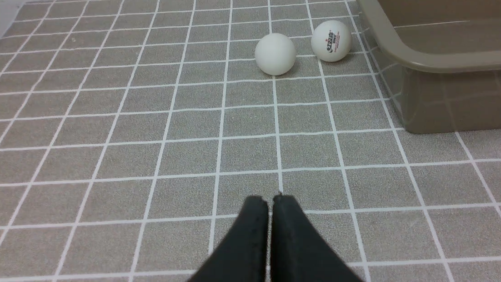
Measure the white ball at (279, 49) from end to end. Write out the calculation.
Real size: about 3.8 cm
Opposite edges: (260, 69), (290, 39)
Size in the image = sqrt((290 - 260)^2 + (69 - 39)^2) = 42 px
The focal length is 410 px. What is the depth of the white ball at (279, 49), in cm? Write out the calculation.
Depth = focal length * real size / size in the image = 410 * 3.8 / 42 = 37.1 cm
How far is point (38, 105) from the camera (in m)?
0.38
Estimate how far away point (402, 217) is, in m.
0.27
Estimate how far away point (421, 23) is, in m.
0.45
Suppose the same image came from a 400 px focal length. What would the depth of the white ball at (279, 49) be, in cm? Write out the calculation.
Depth = focal length * real size / size in the image = 400 * 3.8 / 42 = 36.2 cm
